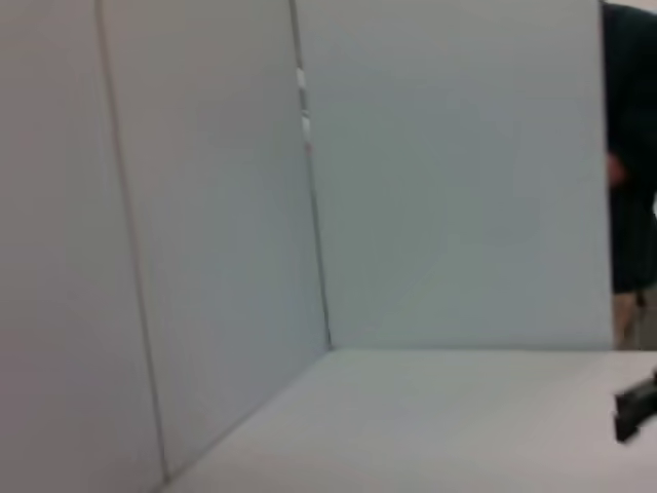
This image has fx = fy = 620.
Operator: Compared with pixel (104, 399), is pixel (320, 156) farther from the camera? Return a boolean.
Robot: true
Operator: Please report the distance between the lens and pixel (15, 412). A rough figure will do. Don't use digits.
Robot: eighteen inches
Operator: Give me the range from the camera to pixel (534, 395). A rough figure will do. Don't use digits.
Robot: twenty-eight inches
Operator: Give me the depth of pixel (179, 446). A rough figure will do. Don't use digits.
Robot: twenty-five inches
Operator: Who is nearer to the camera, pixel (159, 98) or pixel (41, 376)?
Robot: pixel (41, 376)
